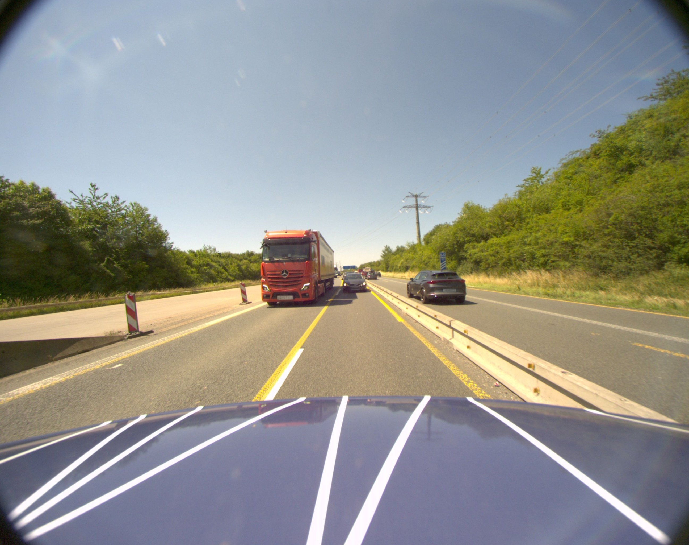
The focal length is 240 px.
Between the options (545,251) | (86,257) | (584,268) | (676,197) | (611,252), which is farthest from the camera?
(86,257)

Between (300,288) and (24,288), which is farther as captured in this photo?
(24,288)

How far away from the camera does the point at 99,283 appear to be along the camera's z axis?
28014 millimetres

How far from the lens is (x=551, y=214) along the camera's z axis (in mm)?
19644

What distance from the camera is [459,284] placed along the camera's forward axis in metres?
8.29

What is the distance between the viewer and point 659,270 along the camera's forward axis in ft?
34.0

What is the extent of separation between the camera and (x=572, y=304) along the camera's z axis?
10.2 m

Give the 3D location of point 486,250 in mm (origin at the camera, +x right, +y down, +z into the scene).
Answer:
(12781, -2263, 22006)

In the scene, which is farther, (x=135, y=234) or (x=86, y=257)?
(x=135, y=234)

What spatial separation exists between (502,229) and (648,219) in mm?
12537

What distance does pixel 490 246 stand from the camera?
21.5 m

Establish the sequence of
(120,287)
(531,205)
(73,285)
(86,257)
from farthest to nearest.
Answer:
(120,287) > (86,257) > (73,285) > (531,205)

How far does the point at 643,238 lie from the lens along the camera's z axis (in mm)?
10946

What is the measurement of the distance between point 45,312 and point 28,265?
341 inches

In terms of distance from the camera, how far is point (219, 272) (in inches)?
2115

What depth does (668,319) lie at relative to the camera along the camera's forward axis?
7.09 m

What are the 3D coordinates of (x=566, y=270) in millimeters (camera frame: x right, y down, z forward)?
(13148, -294, 14413)

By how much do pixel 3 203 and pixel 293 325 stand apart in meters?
32.4

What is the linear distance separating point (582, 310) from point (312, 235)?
12.0 m

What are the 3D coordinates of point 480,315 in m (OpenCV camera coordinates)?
(4.75, 1.41, 8.52)

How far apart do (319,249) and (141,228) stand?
1466 inches

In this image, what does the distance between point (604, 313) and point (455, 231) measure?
72.5ft

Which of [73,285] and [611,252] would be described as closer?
[611,252]
